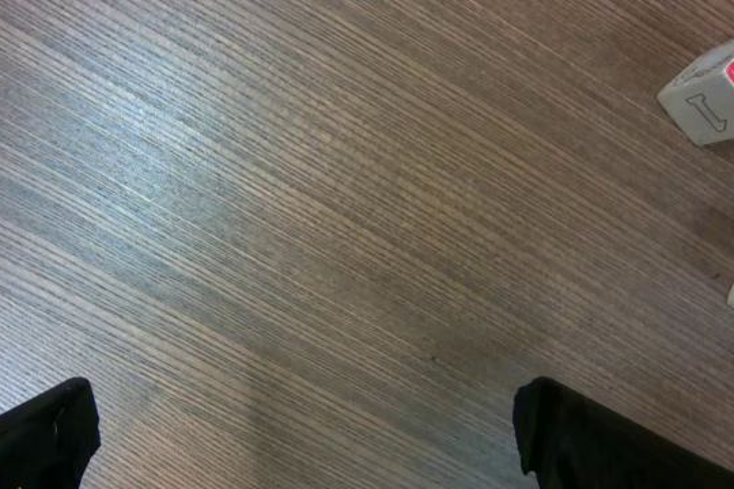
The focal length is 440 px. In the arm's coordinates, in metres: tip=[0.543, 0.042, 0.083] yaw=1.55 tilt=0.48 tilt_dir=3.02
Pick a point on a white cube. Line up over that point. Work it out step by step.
White cube: pixel (703, 99)
Where the gripper would land: (300, 328)
Error right in the picture ≈ 0.161 m
Error up in the picture ≈ 0.096 m
Picture right, in the arm's axes = (cos(yaw), sin(yaw)) = (cos(1.55), sin(1.55)) = (0.021, 1.000)
Picture up, in the arm's axes = (-sin(yaw), cos(yaw)) = (-1.000, 0.021)
Move = error right * picture right + error up * picture up = 0.161 * (0.021, 1.000) + 0.096 * (-1.000, 0.021) = (-0.093, 0.163) m
Target = tip + move = (0.543, 0.042) + (-0.093, 0.163) = (0.450, 0.205) m
Distance to move = sqrt((-0.093)^2 + 0.163^2) = 0.188 m
Lined up already (within 0.02 m)? 0.188 >= 0.02, so no
